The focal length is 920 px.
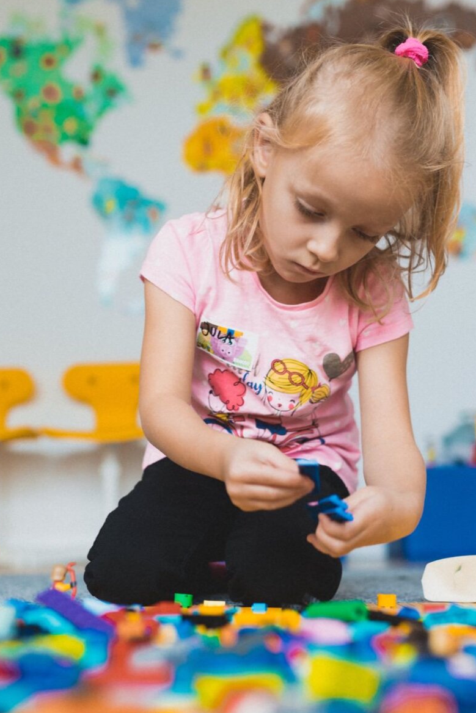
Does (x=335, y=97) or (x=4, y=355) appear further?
(x=4, y=355)

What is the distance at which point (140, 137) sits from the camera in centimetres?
289

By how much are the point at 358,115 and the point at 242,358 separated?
34 centimetres

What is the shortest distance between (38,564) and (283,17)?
1840mm

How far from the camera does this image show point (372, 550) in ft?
8.69

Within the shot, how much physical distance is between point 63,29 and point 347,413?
2.13 meters

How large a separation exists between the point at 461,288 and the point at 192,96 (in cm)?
104

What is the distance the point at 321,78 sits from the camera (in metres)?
0.97

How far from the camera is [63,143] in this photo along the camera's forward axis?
2.88m

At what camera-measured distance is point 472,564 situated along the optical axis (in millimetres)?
1157

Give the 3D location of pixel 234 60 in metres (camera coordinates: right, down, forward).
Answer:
(-0.01, -0.93, 2.91)

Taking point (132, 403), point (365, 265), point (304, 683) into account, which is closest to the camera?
point (304, 683)

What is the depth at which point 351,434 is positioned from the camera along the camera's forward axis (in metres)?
1.20

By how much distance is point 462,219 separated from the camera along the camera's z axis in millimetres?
2883

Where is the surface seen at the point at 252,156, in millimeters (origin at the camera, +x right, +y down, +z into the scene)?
(17, -227, 1045)

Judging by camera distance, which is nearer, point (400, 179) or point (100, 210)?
point (400, 179)

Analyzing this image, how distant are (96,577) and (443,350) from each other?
196 centimetres

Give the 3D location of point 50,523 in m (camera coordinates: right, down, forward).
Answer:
(-0.57, 0.51, 2.76)

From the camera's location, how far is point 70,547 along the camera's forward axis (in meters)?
2.75

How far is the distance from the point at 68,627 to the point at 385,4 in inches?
105

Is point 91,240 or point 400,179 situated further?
point 91,240

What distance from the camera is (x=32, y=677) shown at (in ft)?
1.75

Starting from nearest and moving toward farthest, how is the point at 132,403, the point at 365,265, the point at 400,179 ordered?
the point at 400,179
the point at 365,265
the point at 132,403
